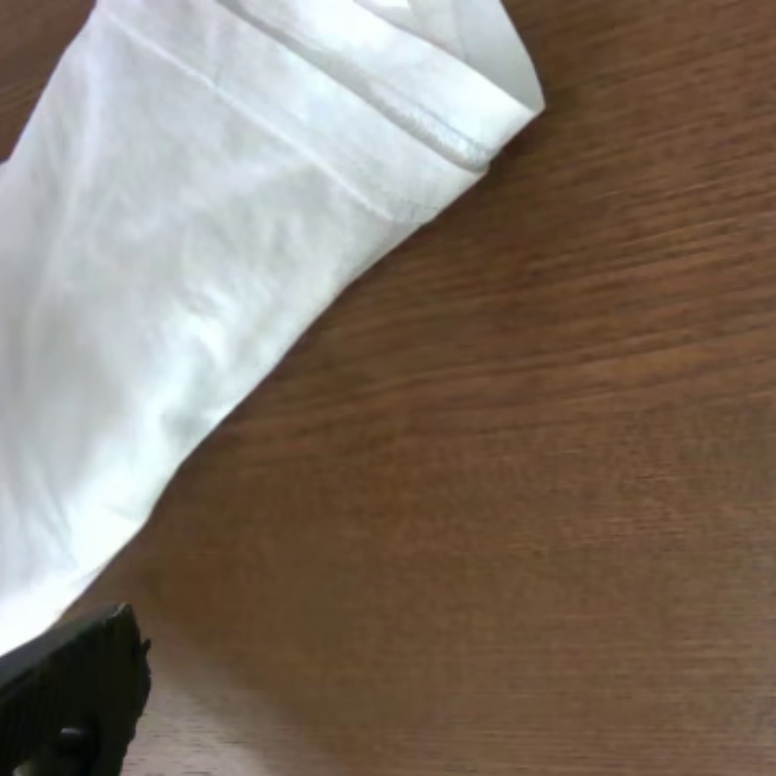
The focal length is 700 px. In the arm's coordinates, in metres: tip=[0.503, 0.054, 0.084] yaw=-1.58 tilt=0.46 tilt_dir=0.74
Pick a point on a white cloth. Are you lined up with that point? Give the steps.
White cloth: at (257, 130)
Spot straight below the gripper: (584, 491)
Error right in the image ≈ -0.090 m
Error up in the image ≈ 0.095 m
Image right, in the arm's axes = (cos(yaw), sin(yaw)) = (cos(-1.58), sin(-1.58)) = (-0.009, -1.000)
Image up, in the arm's axes = (-sin(yaw), cos(yaw)) = (1.000, -0.009)
Move = error right × image right + error up × image up = -0.090 × (-0.009, -1.000) + 0.095 × (1.000, -0.009) = (0.096, 0.089) m
New position = tip + move = (0.503, 0.054) + (0.096, 0.089) = (0.599, 0.143) m
Length of the move = √(0.096² + 0.089²) = 0.131 m
Lined up (within 0.02 m)? 0.131 ≥ 0.02, so no
